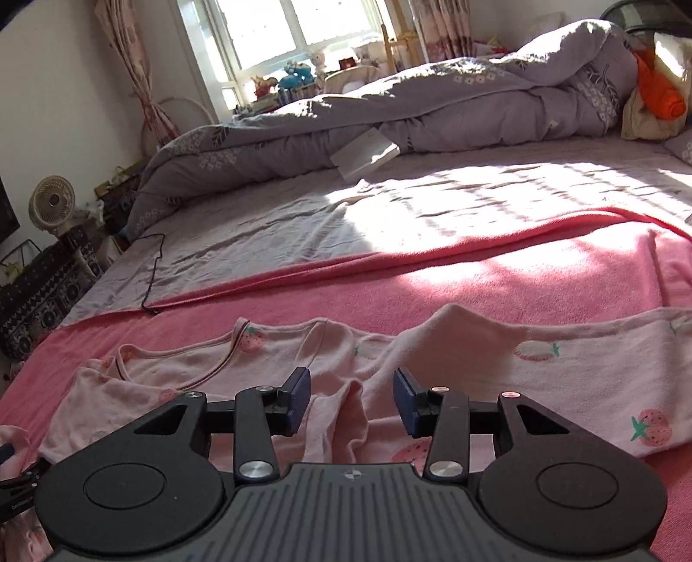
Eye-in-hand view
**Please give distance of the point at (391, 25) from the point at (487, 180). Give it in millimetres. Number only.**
1965

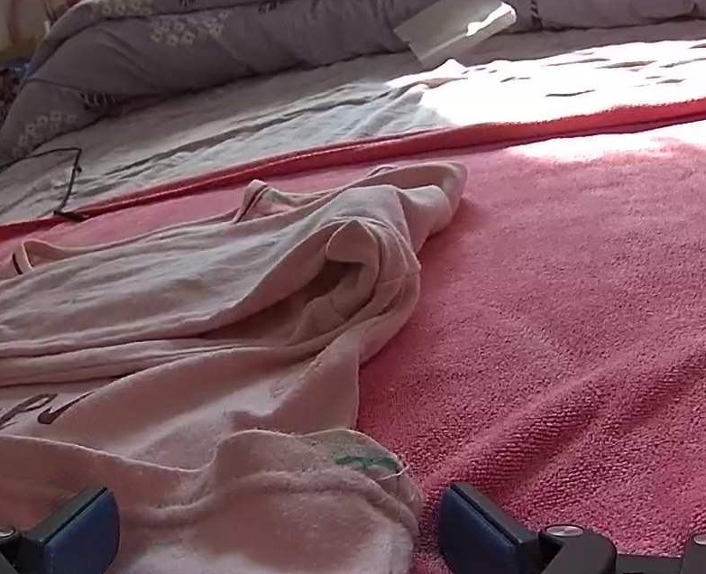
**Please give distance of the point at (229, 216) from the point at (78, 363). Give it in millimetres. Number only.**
187

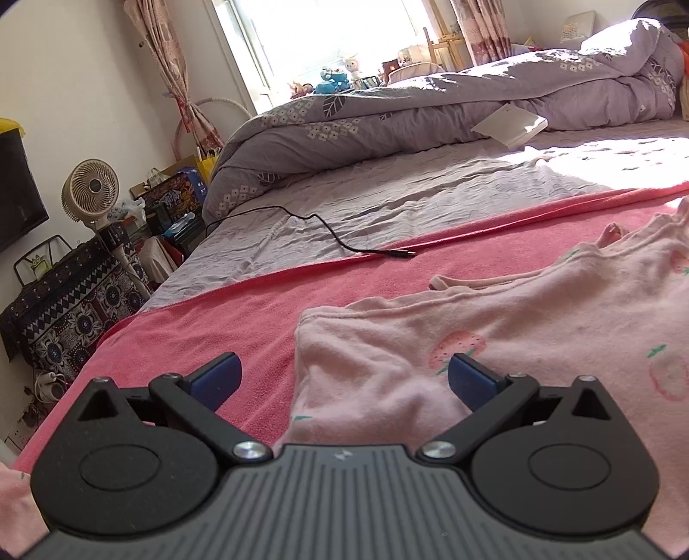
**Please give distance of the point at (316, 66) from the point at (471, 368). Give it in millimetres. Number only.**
3124

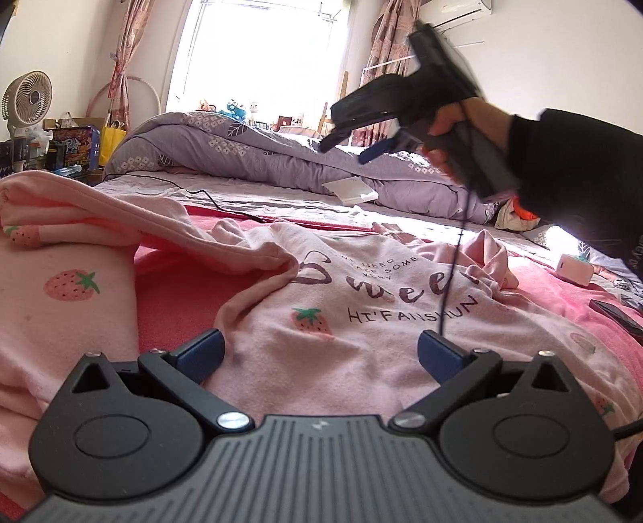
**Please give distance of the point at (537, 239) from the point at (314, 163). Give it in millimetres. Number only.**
944

